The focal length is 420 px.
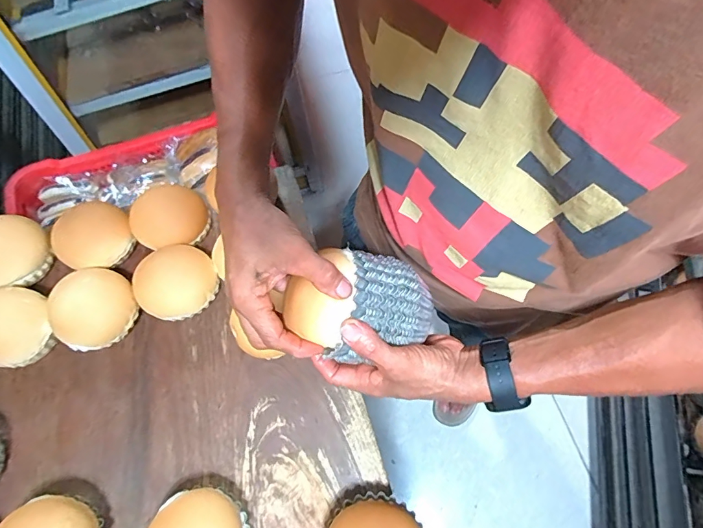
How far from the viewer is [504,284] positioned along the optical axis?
1.195 feet

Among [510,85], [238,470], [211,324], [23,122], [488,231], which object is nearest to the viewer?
[510,85]

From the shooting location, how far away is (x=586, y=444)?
3.464ft

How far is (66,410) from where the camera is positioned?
49.4 cm

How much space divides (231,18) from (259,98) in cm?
6.1

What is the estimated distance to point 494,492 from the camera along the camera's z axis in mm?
1055

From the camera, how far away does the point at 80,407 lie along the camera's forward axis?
1.625ft

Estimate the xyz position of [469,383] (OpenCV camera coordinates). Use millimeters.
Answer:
(100, 100, 346)

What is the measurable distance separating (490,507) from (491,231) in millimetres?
1006

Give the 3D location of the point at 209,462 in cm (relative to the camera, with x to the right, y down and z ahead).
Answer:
(-15.5, 21.9, 46.6)

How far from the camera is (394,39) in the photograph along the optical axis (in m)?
0.23

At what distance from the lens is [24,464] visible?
46.6 cm

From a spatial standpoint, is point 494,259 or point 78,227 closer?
point 494,259

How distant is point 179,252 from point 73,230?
131 mm

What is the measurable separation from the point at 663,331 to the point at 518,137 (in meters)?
0.18

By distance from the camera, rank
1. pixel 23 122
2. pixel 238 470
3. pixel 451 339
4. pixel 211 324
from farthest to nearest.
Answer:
pixel 23 122 → pixel 211 324 → pixel 238 470 → pixel 451 339

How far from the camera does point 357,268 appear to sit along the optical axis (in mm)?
358

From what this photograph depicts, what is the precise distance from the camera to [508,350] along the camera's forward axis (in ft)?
1.14

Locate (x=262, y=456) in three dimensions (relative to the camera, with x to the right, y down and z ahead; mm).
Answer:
(-97, 213, 466)

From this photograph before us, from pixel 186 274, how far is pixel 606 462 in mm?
1082

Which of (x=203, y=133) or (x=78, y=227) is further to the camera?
(x=203, y=133)

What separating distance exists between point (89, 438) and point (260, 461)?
0.637 feet

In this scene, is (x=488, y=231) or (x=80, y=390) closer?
(x=488, y=231)
